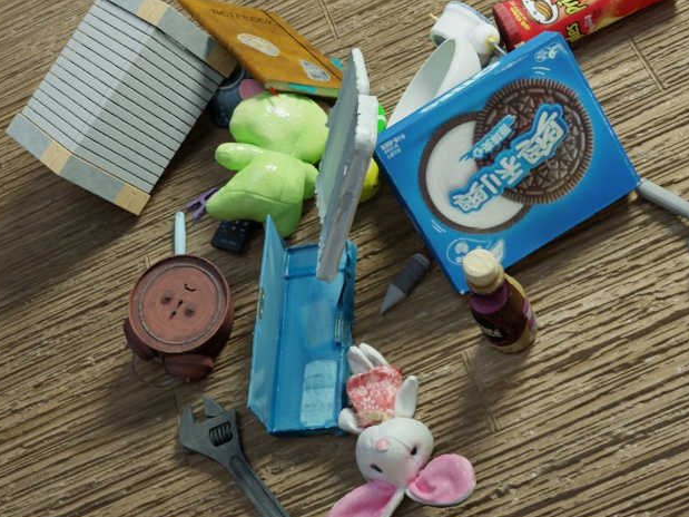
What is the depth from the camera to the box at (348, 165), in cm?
111.5
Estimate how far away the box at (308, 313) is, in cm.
113.1
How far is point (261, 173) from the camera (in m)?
1.192
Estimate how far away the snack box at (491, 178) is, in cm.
111.1
